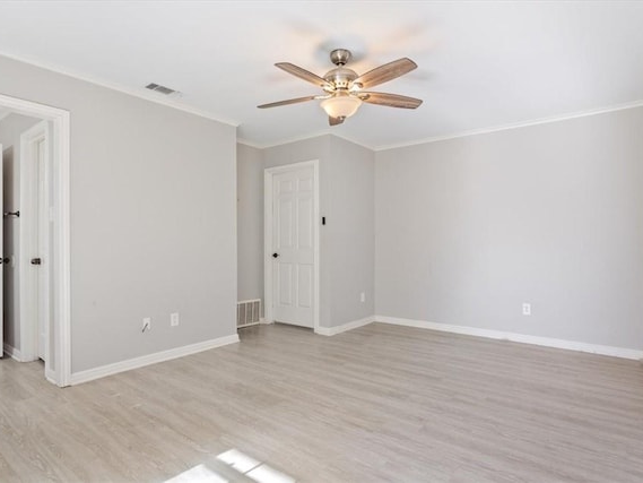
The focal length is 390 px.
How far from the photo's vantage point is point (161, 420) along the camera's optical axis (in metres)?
2.45

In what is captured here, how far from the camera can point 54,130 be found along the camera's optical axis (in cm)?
303

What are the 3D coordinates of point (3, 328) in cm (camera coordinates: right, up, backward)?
(-324, -89, -390)

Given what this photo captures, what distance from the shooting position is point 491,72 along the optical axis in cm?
312

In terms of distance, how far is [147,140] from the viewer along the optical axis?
11.7ft

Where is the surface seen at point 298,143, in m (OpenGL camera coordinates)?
(-0.30, 1.28, -5.10)

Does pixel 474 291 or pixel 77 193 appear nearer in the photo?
pixel 77 193

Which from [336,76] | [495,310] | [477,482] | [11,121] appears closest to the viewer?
[477,482]

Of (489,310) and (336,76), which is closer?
(336,76)

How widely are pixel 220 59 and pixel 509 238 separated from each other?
362 centimetres

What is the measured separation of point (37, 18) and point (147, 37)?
61 cm

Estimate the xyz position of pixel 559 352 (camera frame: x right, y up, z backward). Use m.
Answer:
(2.42, -1.12, -4.05)

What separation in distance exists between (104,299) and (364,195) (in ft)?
11.3

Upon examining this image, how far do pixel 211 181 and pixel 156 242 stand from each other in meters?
0.91

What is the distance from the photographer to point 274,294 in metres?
5.38

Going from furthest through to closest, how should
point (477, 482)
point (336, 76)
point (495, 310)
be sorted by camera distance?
point (495, 310) > point (336, 76) > point (477, 482)

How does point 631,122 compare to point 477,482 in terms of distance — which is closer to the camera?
point 477,482

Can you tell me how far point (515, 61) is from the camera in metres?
2.93

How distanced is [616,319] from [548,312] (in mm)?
579

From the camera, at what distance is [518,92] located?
354cm

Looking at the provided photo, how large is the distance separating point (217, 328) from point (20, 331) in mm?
1800

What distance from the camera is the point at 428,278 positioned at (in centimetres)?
514

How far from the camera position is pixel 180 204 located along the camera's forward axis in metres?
3.82
